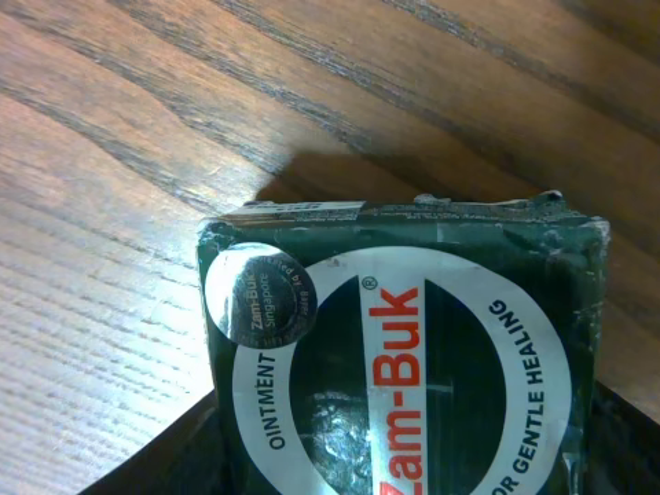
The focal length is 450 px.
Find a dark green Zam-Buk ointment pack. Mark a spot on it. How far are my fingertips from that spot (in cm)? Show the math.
Where the fingertips would meet: pixel (388, 409), depth ≈ 9.5 cm
Dark green Zam-Buk ointment pack: pixel (403, 315), depth ≈ 6.7 cm
Forward = object depth − fingertip depth = 6.7 − 9.5 = -2.8 cm
Right of the fingertips ≈ 0.2 cm
Down from the fingertips ≈ -2.4 cm
Straight-line distance = √(forward² + right² + down²) = √((-2.8)² + 0.2² + (-2.4)²) = 3.7 cm
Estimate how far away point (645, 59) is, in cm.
7.9
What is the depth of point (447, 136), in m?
0.085
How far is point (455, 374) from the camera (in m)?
0.070
